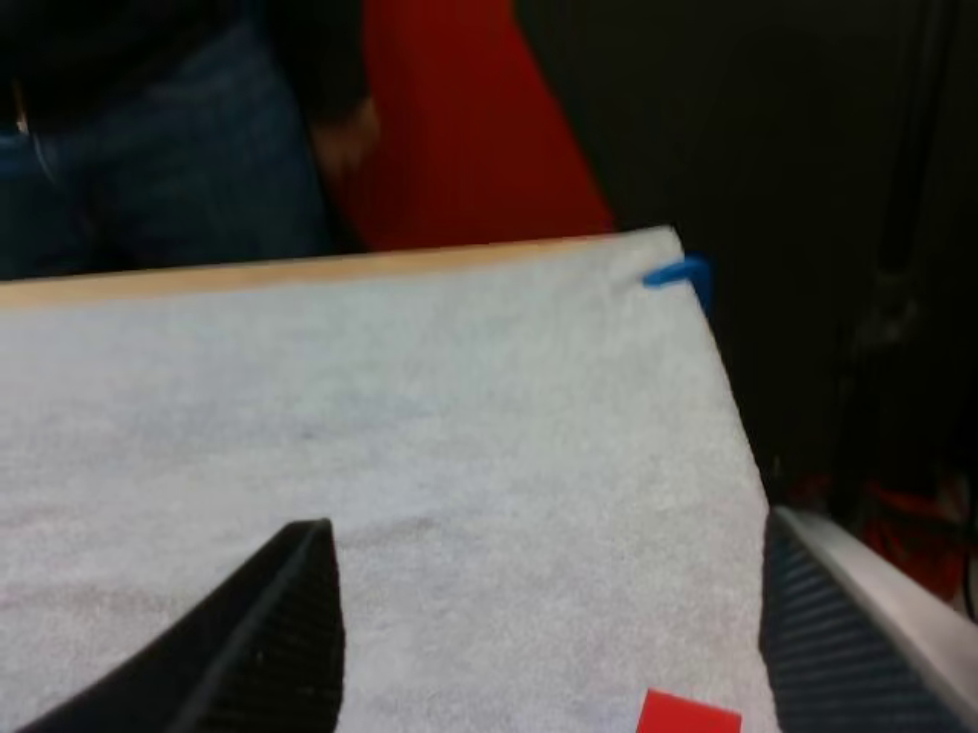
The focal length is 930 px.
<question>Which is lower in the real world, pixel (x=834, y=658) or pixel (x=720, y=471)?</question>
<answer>It's pixel (x=720, y=471).</answer>
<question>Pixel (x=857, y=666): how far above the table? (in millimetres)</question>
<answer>Its height is 343 mm.</answer>
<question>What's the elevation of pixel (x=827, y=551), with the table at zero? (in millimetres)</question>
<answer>It's 344 mm up.</answer>
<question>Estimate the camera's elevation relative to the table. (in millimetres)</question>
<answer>The camera is at 427 mm.</answer>
